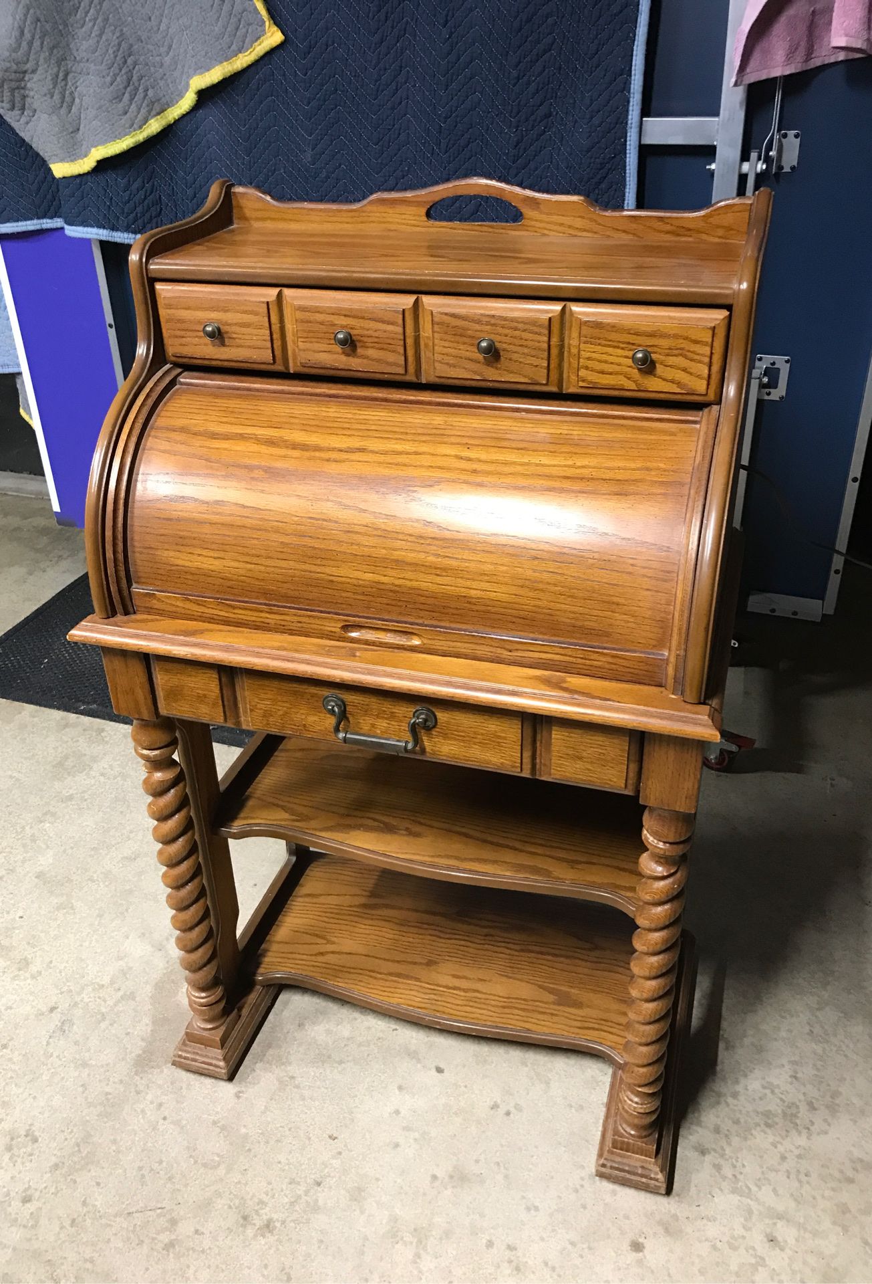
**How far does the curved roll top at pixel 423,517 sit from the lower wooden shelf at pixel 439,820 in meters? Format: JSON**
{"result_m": 0.49}

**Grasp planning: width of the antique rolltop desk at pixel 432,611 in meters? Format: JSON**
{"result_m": 0.77}

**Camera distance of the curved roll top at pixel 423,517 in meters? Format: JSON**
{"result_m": 1.69}

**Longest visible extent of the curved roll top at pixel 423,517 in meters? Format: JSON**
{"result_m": 0.63}

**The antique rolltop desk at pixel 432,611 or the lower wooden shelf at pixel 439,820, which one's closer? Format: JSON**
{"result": "antique rolltop desk"}

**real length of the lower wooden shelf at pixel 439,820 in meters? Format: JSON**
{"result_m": 0.55}

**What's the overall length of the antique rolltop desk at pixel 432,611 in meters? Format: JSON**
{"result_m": 1.15}

